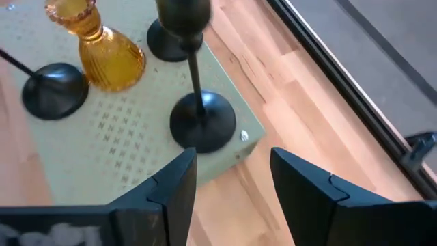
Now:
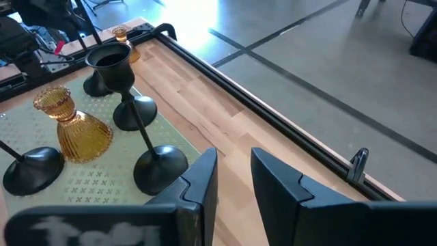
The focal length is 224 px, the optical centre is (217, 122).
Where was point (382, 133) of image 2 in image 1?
[425, 94]
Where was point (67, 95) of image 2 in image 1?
[92, 4]
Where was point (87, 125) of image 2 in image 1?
[115, 47]
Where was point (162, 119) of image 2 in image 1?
[207, 52]
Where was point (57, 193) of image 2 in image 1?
[82, 124]
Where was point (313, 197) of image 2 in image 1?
on the gripper
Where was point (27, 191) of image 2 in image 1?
[49, 116]
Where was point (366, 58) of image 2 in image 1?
out of view
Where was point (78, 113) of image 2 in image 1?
[105, 30]
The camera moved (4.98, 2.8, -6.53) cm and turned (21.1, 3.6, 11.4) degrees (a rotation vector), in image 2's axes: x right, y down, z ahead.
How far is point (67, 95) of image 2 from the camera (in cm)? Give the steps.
Same point in image 1: (92, 4)
Lens distortion: small
With the camera's turn undone = (92, 4) rotated by (-21.1, -3.6, -11.4) degrees = (74, 119)
Parallax in y = 119 - 95 = 24 px
Pixels from centre = 119 - 122 = -3 px
Depth = (focal length · move down - pixels from centre · move ahead) / parallax = (224 · 2.8 - (-3) · (-6.53)) / 24 = (627.2 - 19.59) / 24 = 607.61 / 24 = 25.3 cm
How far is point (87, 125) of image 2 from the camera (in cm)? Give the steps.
Same point in image 1: (115, 47)
Lens distortion: small
With the camera's turn undone = (115, 47) rotated by (-21.1, -3.6, -11.4) degrees = (97, 153)
Parallax in y = 153 - 125 = 28 px
Pixels from centre = 153 - 122 = 31 px
Depth = (focal length · move down - pixels from centre · move ahead) / parallax = (224 · 2.8 - 31 · (-6.53)) / 28 = (627.2 - (-202.43)) / 28 = 829.63 / 28 = 29.6 cm
